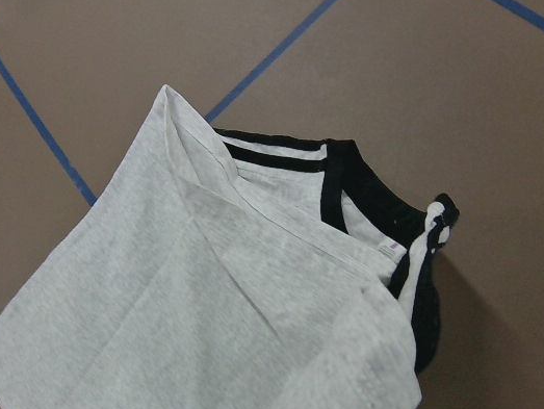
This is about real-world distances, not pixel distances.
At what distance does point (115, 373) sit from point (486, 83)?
0.394m

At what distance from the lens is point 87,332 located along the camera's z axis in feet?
1.434

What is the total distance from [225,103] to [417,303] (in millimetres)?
269

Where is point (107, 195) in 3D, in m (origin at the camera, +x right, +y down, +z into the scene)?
(-0.163, -0.009, 0.483)

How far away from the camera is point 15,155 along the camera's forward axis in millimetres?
554

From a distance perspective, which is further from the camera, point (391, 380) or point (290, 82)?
point (290, 82)

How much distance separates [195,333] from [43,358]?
0.160 meters

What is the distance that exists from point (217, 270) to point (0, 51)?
448 mm

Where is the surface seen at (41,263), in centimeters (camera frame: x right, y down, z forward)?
(-23.1, 6.0, 48.8)

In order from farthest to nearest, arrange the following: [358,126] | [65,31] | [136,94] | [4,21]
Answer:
[4,21], [65,31], [136,94], [358,126]

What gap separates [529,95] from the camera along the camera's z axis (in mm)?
373

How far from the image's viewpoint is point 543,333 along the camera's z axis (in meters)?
0.316

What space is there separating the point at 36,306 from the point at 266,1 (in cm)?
37.9

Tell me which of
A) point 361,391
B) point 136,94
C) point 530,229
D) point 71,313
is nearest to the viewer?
point 361,391

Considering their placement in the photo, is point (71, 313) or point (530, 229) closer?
point (530, 229)

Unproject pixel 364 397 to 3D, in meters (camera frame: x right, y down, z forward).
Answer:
(0.041, 0.085, 0.209)

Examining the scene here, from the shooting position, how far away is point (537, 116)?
366mm

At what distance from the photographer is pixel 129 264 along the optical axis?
0.445 meters

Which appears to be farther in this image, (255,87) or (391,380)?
(255,87)

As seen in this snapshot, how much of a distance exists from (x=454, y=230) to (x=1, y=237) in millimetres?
454

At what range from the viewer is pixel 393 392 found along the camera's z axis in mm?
211

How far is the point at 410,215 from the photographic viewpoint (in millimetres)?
360

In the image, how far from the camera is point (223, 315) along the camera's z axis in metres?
0.392
